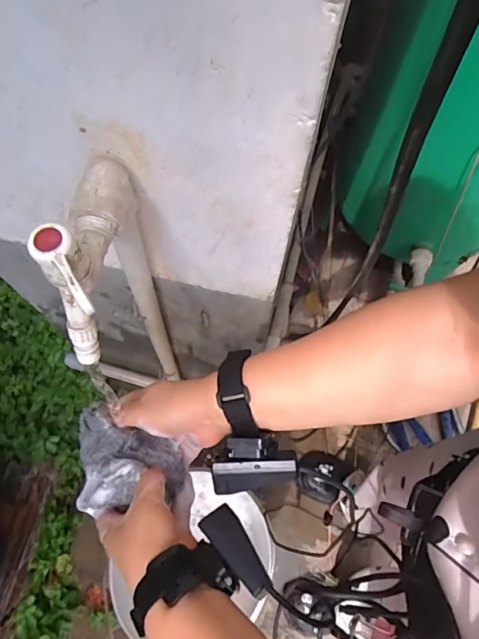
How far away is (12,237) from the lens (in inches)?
19.74

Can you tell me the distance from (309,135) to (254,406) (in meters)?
0.204

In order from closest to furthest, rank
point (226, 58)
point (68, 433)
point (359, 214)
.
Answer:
point (226, 58) → point (359, 214) → point (68, 433)

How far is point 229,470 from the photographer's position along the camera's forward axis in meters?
0.354

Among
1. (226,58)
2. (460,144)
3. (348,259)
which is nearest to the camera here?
(226,58)

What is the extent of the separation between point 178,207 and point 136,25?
15.2 cm

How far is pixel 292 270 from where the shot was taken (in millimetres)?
1150

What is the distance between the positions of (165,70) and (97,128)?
0.079 meters

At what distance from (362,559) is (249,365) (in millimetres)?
997

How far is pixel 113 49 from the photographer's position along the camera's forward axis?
239 millimetres

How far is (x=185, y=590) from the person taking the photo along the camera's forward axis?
0.309m

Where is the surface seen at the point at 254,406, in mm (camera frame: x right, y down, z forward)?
(12, 69, 357)

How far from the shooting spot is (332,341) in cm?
33.6

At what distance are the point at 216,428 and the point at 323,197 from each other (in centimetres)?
123.8

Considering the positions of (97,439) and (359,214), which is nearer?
(97,439)

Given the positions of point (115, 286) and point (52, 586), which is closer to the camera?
point (115, 286)

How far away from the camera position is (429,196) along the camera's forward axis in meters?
0.937

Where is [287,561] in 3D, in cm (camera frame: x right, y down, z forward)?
(12.4, 62.5, 115.4)

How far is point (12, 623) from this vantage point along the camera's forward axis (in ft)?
3.438

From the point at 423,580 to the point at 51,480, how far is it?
106.0 centimetres

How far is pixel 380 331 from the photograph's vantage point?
0.312 m

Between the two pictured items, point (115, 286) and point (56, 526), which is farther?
point (56, 526)

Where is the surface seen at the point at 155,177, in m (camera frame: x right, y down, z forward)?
(-0.063, -0.106, 0.334)
